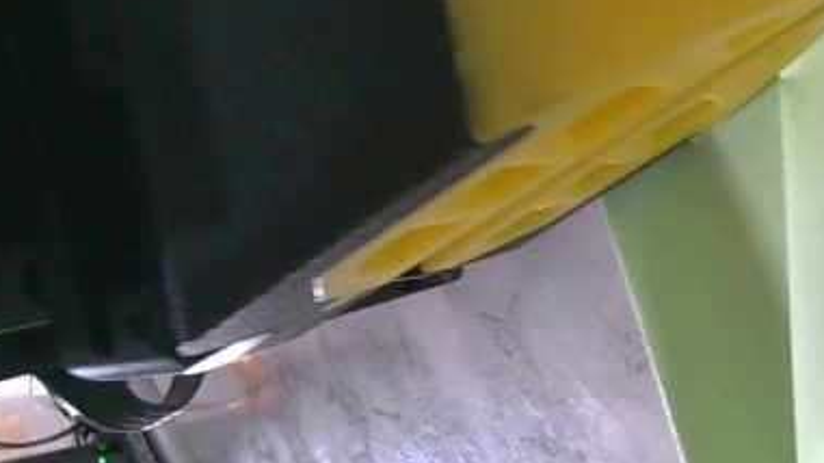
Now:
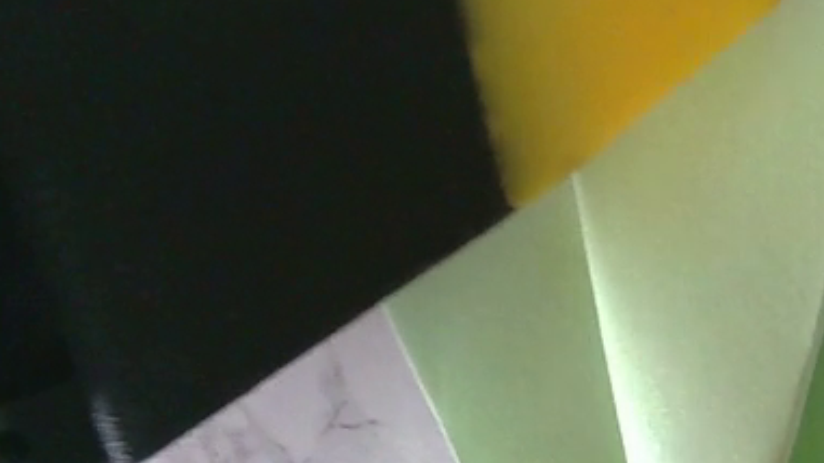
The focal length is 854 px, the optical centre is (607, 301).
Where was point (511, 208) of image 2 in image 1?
moved
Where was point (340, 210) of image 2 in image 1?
moved
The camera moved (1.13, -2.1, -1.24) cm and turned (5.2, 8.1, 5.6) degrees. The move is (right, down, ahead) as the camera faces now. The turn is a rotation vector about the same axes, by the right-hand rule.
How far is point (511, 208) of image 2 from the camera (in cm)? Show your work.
Same point in image 1: it moved, so can't triangulate
Depth ~ 6.0 cm
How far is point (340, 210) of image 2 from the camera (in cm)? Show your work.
Same point in image 1: it moved, so can't triangulate
Depth ~ 5.7 cm
